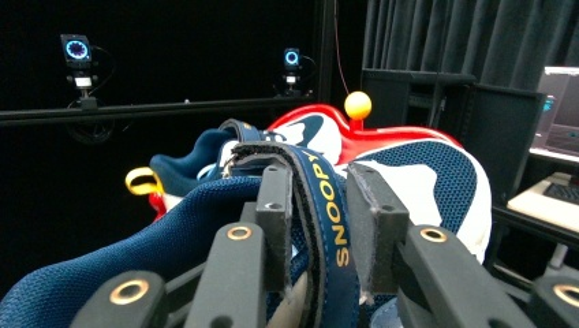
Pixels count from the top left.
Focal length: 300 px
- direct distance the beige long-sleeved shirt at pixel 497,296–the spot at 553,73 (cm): not in this picture
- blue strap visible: true
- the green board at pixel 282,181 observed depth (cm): green board not found
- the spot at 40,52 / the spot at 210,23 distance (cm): 57.7
